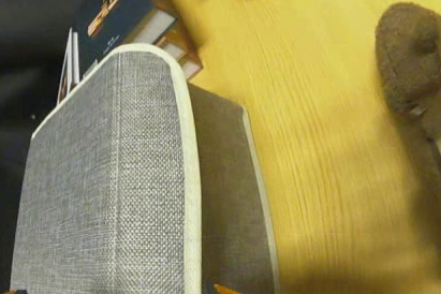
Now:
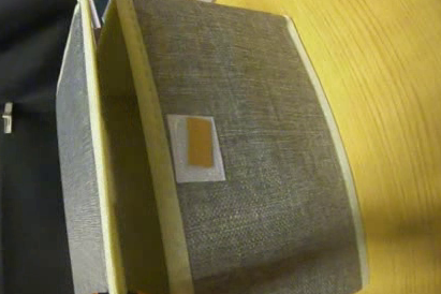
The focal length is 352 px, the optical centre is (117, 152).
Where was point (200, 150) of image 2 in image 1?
moved
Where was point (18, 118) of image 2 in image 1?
out of view
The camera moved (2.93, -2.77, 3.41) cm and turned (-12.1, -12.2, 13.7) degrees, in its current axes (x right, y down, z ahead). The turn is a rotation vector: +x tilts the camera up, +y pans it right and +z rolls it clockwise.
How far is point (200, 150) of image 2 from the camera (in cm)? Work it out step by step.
Match in image 1: it moved, so can't triangulate
Estimated depth ≈ 19.2 cm
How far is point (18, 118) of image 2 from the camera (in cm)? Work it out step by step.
Match in image 1: out of view, so can't triangulate
Estimated depth ≈ 123.3 cm
